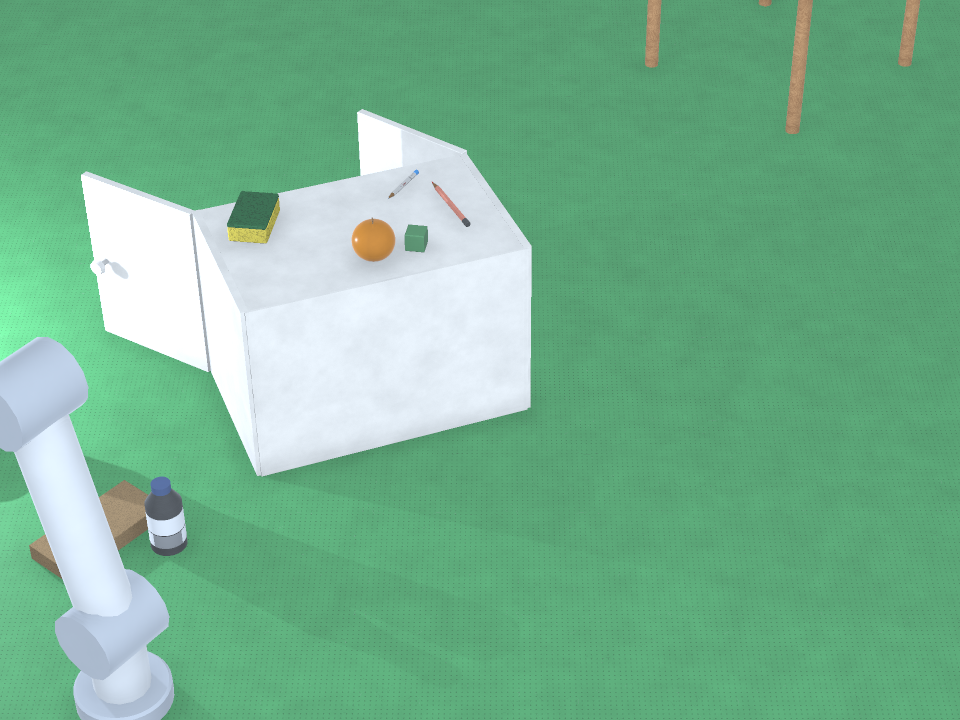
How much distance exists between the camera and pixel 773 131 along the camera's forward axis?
403.5cm

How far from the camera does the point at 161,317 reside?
3420 mm

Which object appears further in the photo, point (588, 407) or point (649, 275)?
point (649, 275)

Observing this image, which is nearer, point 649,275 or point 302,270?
point 302,270

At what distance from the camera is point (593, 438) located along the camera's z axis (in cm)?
329.1

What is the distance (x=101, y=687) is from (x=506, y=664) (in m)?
0.577

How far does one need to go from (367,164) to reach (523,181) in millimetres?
465

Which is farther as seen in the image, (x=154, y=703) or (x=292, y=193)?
(x=292, y=193)

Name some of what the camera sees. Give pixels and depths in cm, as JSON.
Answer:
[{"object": "sponge", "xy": [253, 217], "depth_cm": 316.4}, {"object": "pencil", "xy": [452, 205], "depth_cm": 322.8}]

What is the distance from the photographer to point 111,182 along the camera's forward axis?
3307 mm

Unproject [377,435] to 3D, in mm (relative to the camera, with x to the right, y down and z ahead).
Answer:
(-167, 123, 3263)

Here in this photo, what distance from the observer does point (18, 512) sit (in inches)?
124.50

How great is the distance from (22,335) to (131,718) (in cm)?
97.7

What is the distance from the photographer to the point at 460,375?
3.252m

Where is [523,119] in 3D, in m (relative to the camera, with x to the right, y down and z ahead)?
(0.089, -0.491, 4.080)

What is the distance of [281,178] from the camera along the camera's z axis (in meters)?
3.915

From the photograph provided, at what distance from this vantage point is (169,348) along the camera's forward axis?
3.456 m

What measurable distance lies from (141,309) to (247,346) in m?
0.443
